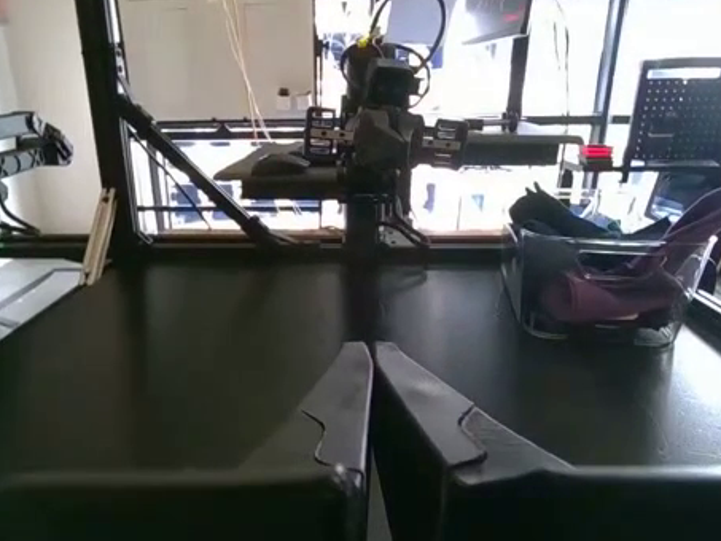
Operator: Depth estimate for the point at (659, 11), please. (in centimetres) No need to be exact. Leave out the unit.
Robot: 348
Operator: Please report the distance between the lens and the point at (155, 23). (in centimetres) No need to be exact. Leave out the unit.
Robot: 309
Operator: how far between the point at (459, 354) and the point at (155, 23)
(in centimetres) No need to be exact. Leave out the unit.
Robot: 333
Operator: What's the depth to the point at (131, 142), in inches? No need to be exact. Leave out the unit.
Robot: 29
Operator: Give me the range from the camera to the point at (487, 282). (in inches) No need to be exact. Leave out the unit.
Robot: 28
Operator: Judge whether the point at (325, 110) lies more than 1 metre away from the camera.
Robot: No.
